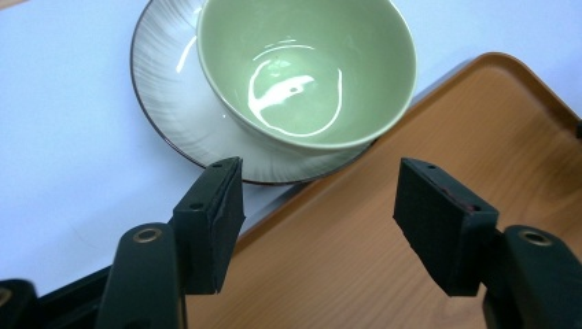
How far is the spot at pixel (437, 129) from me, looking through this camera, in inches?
9.4 in
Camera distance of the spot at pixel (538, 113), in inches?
10.2 in
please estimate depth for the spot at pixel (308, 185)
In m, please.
0.198 m
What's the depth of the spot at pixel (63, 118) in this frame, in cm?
19.8 cm
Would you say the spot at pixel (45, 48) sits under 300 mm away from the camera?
yes
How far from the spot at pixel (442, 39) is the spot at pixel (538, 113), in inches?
4.2 in
